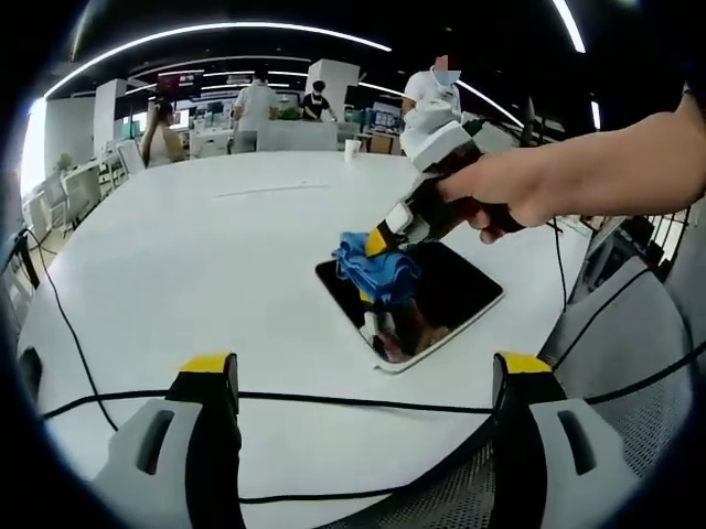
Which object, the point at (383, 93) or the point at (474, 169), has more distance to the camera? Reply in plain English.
It's the point at (383, 93).
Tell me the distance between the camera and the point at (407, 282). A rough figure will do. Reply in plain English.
That's 27 cm.
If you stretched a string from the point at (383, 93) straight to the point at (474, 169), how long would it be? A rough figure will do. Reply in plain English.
Roughly 592 cm in a straight line.
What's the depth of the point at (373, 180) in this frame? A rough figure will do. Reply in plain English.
Approximately 75 cm.
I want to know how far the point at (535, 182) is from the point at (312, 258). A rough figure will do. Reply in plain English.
Straight line: 28 cm.
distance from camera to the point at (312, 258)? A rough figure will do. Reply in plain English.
About 32 cm from the camera.
